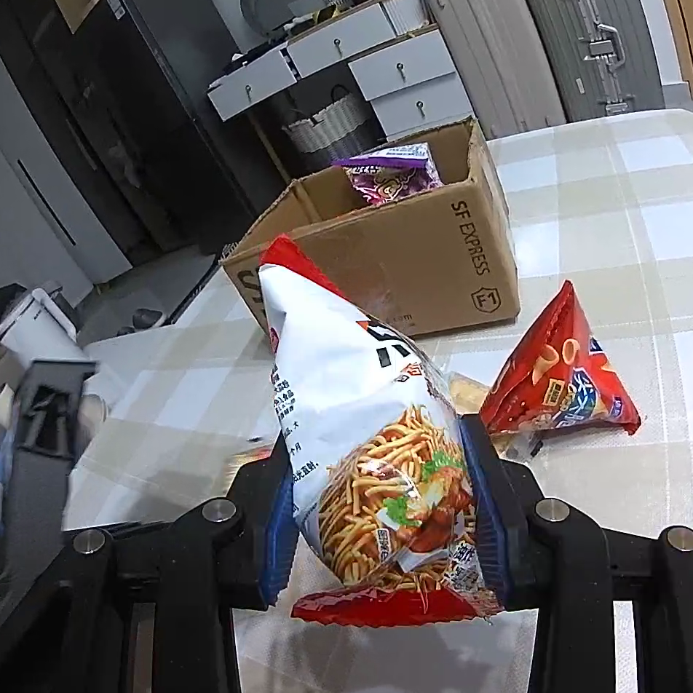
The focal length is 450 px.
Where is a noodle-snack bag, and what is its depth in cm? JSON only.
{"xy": [384, 504], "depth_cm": 9.1}
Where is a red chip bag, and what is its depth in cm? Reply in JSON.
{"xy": [558, 379], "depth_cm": 20.1}
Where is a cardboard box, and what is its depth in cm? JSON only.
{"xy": [429, 261], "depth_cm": 30.5}
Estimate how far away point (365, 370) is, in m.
0.111
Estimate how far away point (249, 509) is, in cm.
8.1
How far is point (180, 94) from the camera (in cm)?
173.1
